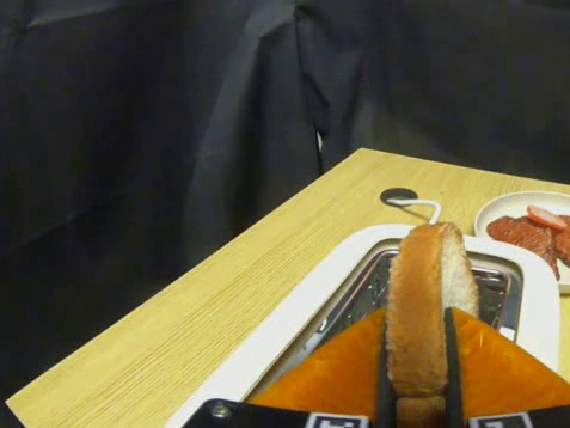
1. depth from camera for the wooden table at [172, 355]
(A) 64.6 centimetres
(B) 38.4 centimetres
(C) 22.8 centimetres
(B) 38.4 centimetres
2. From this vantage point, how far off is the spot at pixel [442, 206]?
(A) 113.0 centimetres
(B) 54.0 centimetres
(B) 54.0 centimetres
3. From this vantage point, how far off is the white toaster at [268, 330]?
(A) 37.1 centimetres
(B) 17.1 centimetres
(B) 17.1 centimetres
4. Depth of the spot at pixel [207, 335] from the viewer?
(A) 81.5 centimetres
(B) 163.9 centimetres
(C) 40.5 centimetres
(C) 40.5 centimetres
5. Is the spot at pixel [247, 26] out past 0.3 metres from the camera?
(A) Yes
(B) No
(A) Yes
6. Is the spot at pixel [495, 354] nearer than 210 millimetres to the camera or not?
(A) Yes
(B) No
(A) Yes
